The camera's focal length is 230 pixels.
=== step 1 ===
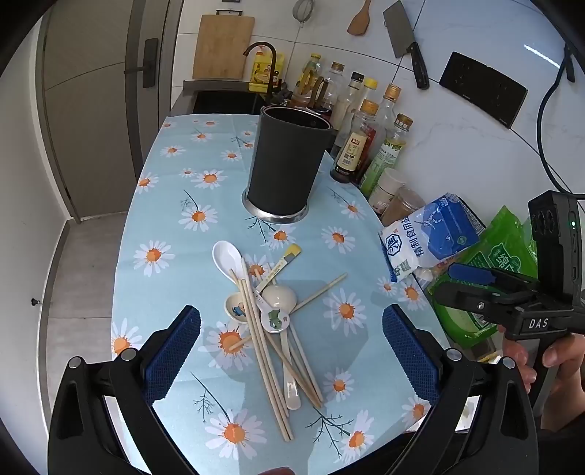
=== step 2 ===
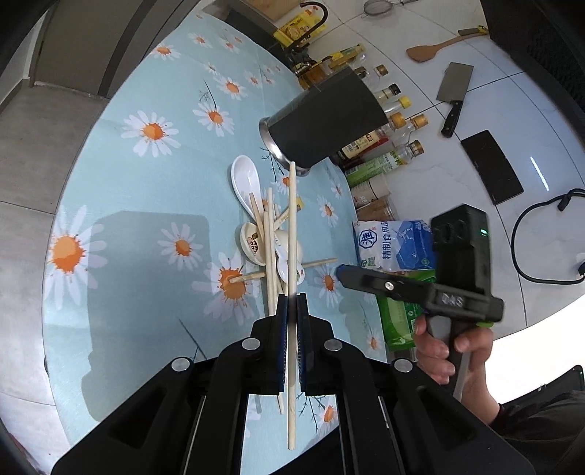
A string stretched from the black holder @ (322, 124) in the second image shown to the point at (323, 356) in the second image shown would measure 28.1 cm.
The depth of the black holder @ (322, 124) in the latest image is 27.0 cm.
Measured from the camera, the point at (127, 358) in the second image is 9.8 cm away.
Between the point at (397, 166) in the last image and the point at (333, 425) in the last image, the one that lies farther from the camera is the point at (397, 166) in the last image.
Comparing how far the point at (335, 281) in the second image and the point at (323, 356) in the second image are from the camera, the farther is the point at (335, 281) in the second image.
